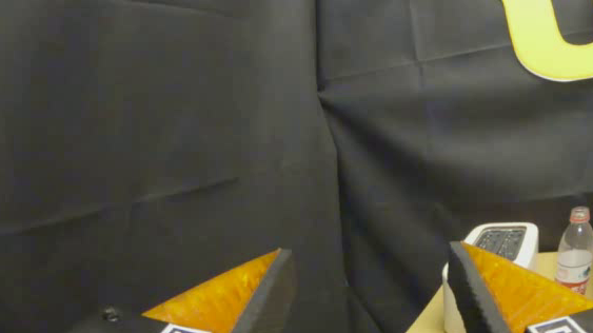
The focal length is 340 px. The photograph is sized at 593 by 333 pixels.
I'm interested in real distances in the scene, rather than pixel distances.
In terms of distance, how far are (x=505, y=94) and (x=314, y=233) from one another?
58.7cm

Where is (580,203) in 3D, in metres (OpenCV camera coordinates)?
(0.613, 0.138, 0.555)

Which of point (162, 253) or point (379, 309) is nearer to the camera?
point (162, 253)

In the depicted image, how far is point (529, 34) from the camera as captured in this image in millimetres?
566

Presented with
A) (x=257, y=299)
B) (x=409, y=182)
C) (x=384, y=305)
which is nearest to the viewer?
(x=257, y=299)

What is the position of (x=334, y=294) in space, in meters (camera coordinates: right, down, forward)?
(0.082, 0.397, 0.853)

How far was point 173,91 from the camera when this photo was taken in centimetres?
60.5

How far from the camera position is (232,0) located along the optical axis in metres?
0.696

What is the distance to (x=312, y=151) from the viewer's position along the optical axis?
847 mm

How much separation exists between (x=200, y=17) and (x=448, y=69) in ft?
1.919

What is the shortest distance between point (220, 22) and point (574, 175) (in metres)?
0.888

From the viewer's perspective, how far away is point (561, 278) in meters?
0.417

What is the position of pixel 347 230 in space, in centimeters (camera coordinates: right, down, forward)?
(13.5, 20.8, 93.6)

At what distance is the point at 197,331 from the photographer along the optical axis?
0.310 ft

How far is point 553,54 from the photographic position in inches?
21.25

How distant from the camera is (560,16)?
20.14 inches

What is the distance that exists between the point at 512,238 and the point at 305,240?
466 millimetres

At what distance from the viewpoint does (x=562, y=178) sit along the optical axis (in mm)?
576

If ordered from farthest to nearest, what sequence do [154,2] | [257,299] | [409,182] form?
[409,182] > [154,2] > [257,299]

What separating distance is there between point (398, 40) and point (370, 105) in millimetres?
206

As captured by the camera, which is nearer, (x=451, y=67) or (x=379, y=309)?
(x=451, y=67)

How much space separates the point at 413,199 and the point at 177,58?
0.662 meters

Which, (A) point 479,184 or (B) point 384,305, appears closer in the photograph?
(A) point 479,184
